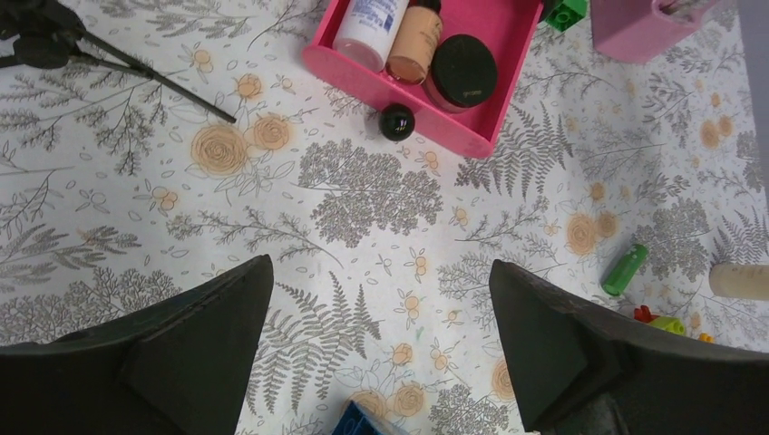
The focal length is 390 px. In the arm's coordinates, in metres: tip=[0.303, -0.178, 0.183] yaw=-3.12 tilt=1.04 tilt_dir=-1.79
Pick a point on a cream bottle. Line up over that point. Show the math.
Cream bottle: at (414, 44)
Spot straight below the gripper: (300, 269)
Gap right in the picture ≈ 0.076 m
Gap up in the picture ≈ 0.178 m
Picture right, in the arm's axes = (cos(yaw), sin(yaw)) = (cos(-3.12), sin(-3.12)) = (-1.000, -0.022)
Picture up, in the arm's axes = (-sin(yaw), cos(yaw)) = (0.022, -1.000)
Move = gap right · picture right + gap up · picture up = 0.076 · (-1.000, -0.022) + 0.178 · (0.022, -1.000) = (-0.072, -0.180) m
Target = tip + move = (0.303, -0.178) + (-0.072, -0.180) = (0.231, -0.358) m
Length of the move = √((-0.072)² + (-0.180)²) = 0.194 m
Lined up to begin with (within 0.02 m)? 0.194 ≥ 0.02, so no
